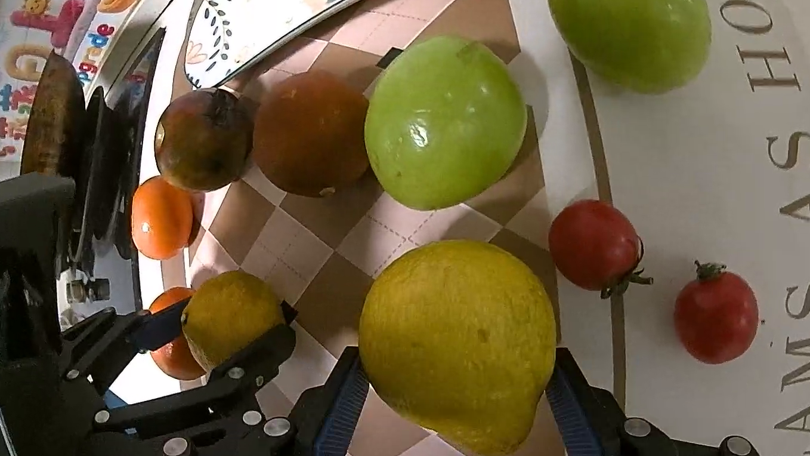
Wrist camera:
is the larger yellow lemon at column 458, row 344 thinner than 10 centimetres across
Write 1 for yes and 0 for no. 1
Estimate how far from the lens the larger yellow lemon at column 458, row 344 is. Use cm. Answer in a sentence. The range from the camera to the larger yellow lemon at column 458, row 344 is 8.9 centimetres.
